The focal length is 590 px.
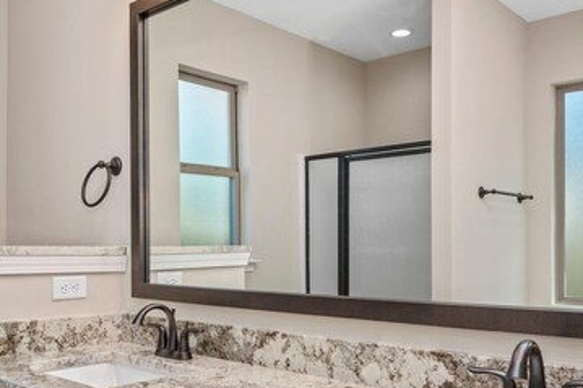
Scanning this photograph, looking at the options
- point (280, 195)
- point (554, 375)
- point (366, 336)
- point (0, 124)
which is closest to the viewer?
point (554, 375)

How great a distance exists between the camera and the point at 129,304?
2228 mm

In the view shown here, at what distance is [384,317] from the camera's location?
4.82 feet

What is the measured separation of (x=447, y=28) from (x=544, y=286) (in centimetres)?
65

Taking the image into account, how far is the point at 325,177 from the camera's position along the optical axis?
1.70 meters

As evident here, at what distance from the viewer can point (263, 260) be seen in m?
1.81

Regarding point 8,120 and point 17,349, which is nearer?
point 17,349

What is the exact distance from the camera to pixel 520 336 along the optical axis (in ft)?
4.08

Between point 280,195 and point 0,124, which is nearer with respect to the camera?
point 280,195

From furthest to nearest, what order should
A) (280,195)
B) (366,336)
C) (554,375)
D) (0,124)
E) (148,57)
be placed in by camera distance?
1. (0,124)
2. (148,57)
3. (280,195)
4. (366,336)
5. (554,375)

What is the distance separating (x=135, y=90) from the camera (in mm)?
2232

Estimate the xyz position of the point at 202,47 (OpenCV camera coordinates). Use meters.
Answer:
(-0.30, -0.49, 2.07)

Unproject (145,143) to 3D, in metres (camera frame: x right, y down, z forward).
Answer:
(-0.54, -0.18, 2.20)

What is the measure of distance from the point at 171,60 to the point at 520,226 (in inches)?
54.6

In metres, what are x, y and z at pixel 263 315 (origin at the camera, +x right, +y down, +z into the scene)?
(-0.08, 0.37, 1.77)

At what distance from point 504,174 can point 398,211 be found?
0.98 ft

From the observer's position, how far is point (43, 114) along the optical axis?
276 centimetres

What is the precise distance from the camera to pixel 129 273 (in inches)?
87.8

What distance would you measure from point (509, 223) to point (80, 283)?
5.00 feet

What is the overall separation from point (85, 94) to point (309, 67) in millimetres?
1183

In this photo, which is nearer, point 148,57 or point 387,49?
point 387,49

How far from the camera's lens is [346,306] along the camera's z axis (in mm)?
1549

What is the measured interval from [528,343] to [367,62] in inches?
32.7
